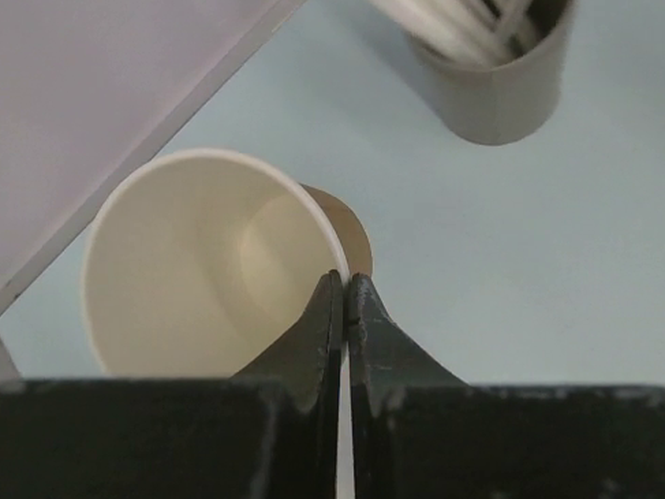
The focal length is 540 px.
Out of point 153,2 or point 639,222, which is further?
point 153,2

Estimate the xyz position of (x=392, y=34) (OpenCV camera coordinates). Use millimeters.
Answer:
(55, -195, 472)

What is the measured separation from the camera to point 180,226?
18.2 cm

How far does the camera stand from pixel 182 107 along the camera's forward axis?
0.545 m

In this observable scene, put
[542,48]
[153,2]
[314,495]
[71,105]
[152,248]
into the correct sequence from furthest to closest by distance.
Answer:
[71,105], [153,2], [542,48], [152,248], [314,495]

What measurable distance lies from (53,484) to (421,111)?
456mm

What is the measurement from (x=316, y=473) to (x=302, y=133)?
1.501 feet

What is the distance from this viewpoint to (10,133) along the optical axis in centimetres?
45.4

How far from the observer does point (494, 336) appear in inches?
16.64

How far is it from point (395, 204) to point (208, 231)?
0.285m

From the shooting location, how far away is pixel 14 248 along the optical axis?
0.570m

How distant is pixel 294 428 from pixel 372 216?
0.424 meters

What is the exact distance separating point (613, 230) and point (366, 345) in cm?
37.1

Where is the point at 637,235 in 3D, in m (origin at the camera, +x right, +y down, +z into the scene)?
(0.232, -0.010, 0.394)

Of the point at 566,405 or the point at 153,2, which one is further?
the point at 153,2

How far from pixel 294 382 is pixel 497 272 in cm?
37.3

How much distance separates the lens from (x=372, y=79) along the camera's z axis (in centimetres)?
47.5

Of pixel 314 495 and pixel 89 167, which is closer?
pixel 314 495

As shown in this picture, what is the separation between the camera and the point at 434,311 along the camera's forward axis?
440 mm

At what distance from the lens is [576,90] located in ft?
1.365

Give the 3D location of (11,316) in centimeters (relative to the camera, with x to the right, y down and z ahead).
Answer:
(-34.8, 7.2, 59.3)

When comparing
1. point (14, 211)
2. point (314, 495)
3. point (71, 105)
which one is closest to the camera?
point (314, 495)

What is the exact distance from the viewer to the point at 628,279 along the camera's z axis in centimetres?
39.4
